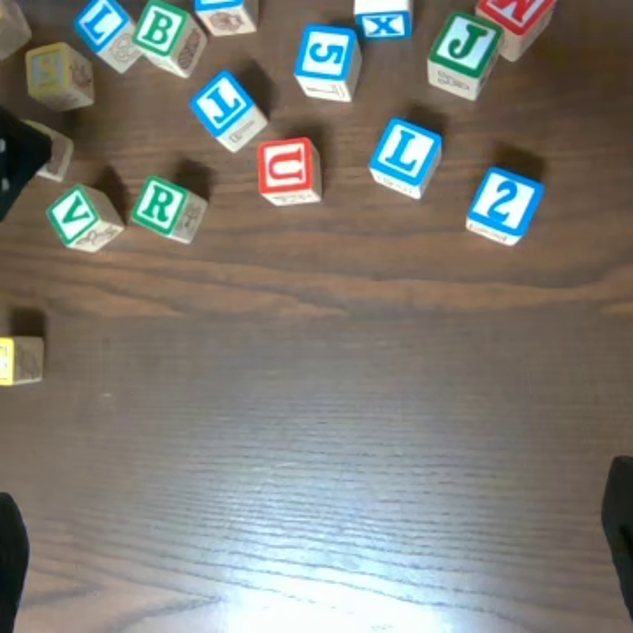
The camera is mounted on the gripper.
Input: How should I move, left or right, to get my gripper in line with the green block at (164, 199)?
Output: left
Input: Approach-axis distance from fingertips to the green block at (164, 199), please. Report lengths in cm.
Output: 26.5
